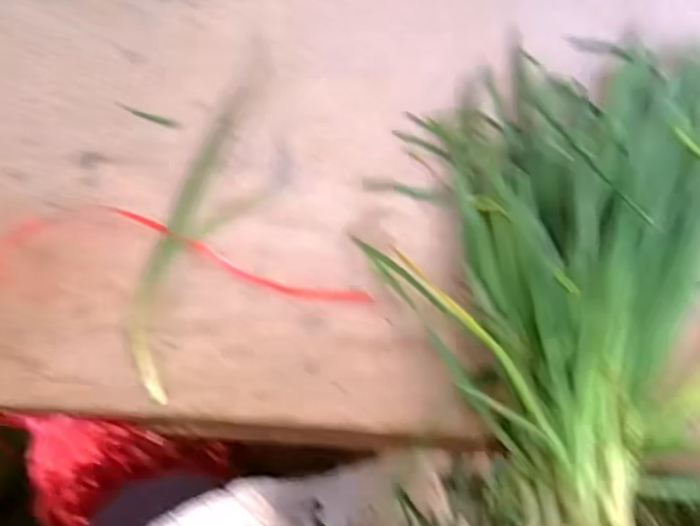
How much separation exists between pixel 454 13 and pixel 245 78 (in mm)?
207

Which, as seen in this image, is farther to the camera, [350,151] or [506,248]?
[350,151]

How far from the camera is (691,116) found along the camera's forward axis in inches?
19.58

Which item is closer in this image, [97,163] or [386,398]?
[386,398]

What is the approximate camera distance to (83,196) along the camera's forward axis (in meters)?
0.488

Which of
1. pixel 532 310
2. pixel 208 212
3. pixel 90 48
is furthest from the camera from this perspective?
pixel 90 48

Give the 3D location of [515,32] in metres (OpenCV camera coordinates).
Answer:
(0.151, -0.210, 0.576)

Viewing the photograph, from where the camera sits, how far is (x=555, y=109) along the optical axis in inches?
19.75

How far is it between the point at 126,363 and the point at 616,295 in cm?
30.8

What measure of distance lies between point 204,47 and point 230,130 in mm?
114

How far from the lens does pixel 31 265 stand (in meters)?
0.453

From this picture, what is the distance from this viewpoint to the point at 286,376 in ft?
1.322

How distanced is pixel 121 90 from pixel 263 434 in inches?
13.25

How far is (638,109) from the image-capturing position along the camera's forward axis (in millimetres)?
493

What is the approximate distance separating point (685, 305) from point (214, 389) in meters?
0.307

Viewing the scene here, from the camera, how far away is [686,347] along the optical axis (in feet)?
1.307

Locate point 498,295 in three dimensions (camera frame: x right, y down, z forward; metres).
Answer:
(0.092, 0.020, 0.391)

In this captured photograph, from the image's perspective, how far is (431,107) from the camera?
0.519 m

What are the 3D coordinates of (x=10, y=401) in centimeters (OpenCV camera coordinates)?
(-21.2, 8.6, 39.7)

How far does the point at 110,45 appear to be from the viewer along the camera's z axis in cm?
58.4

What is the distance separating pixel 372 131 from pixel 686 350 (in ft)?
0.907

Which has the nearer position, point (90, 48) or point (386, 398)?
point (386, 398)

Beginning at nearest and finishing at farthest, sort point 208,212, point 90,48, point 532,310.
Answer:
point 532,310 → point 208,212 → point 90,48
